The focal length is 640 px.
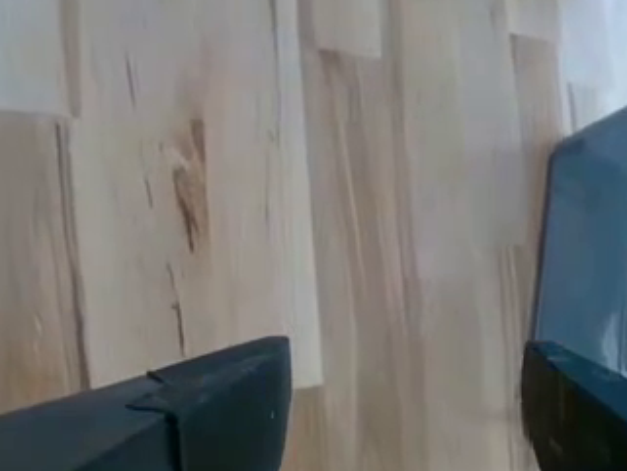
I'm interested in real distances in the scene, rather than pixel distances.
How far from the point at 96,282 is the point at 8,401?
0.045 m

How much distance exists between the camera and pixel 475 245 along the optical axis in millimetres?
307

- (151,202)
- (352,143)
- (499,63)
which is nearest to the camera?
(151,202)

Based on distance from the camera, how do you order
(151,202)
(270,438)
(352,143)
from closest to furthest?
(270,438), (151,202), (352,143)

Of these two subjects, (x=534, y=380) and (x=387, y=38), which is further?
(x=387, y=38)

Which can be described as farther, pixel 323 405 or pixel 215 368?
pixel 323 405

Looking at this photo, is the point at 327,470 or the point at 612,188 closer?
the point at 327,470

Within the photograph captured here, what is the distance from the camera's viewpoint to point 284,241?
255mm

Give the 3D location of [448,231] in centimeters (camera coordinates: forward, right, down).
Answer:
(29.8, 6.5, -0.2)

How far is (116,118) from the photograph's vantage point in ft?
0.755

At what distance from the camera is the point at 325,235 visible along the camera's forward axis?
26.5cm

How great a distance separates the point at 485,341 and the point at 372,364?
0.220 ft

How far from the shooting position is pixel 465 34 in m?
0.325

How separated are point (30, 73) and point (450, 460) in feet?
0.751

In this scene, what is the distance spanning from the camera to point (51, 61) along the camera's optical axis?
22.3 cm

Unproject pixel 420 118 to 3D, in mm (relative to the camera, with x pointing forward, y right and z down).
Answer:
(301, 52, -56)

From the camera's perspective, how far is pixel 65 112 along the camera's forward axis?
0.222 metres

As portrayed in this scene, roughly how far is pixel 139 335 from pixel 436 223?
14.5 centimetres

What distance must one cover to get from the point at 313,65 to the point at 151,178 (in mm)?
90

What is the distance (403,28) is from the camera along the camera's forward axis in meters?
0.305

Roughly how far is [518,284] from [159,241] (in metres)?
0.184

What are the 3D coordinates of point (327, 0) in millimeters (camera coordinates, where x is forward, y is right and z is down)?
(285, 7, -105)

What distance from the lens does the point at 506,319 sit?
310 millimetres
